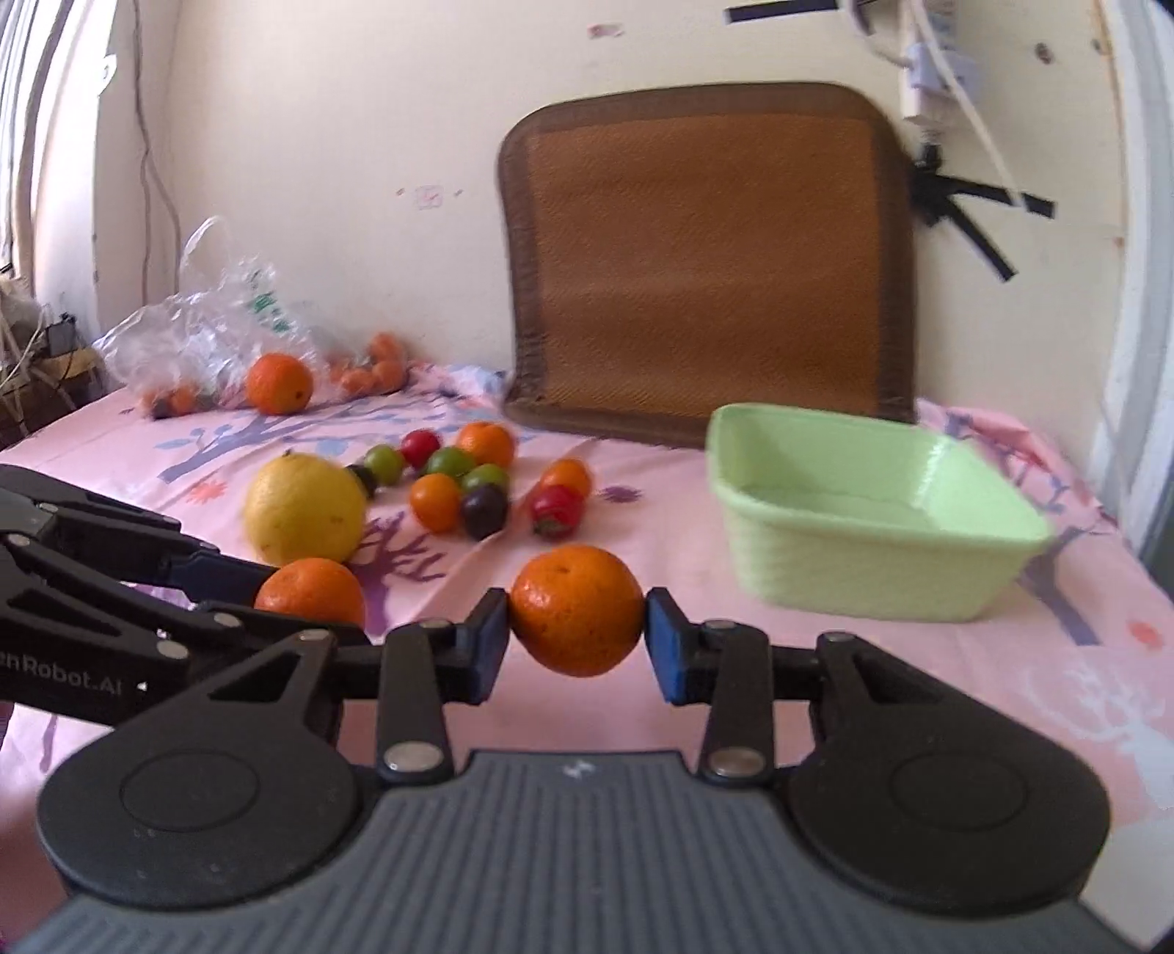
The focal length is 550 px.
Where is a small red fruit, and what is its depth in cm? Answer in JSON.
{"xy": [556, 508], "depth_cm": 28.3}
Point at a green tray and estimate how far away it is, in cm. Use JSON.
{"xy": [927, 498], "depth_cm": 31.1}
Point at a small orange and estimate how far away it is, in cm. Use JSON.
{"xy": [312, 588], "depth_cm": 16.2}
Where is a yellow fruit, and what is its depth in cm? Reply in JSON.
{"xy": [303, 505], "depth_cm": 23.0}
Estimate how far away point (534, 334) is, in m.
0.552
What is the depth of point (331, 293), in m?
0.626
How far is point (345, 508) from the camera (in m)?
0.243
